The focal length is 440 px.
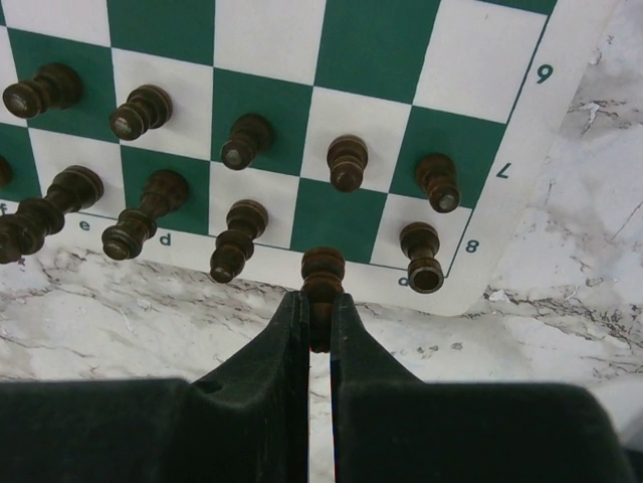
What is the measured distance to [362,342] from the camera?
9.5 cm

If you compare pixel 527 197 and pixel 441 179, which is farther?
pixel 527 197

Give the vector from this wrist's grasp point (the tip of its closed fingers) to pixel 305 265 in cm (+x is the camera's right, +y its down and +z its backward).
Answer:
(-0.6, -1.1, -1.0)

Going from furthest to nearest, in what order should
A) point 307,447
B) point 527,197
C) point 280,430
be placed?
point 527,197 → point 307,447 → point 280,430

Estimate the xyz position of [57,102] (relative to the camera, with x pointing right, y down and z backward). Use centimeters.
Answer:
(-9.6, -5.1, -16.2)

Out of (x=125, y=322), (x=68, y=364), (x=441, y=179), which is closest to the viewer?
(x=441, y=179)

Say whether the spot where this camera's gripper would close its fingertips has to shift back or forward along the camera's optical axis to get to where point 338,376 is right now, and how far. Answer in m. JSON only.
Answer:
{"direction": "back", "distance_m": 0.071}

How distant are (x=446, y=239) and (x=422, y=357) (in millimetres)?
76

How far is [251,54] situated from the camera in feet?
0.51

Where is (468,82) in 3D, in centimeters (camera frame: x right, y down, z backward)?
(5.3, -5.7, -15.4)

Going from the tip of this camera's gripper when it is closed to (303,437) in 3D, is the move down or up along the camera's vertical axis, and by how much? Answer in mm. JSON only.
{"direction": "down", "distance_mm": 23}

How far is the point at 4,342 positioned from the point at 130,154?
0.514 ft

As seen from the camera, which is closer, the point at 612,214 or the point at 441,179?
the point at 441,179

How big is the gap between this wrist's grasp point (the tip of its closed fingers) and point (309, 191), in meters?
0.05

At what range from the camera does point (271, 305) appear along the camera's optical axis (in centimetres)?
22.1

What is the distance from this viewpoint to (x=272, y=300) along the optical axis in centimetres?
21.9

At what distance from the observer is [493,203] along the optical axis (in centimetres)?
17.9

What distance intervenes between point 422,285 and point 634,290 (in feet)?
0.37

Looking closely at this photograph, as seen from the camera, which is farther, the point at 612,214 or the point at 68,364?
the point at 68,364

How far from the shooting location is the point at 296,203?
0.614ft

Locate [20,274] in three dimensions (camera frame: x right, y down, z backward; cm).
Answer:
(-15.2, 1.6, -22.4)

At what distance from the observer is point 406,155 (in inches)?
6.73

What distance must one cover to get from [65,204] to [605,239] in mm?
224

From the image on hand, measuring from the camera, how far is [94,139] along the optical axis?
17.9cm

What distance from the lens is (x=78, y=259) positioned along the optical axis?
21.6 centimetres

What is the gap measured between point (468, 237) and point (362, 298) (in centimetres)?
5.8

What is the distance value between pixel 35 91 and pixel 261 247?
10.1 centimetres
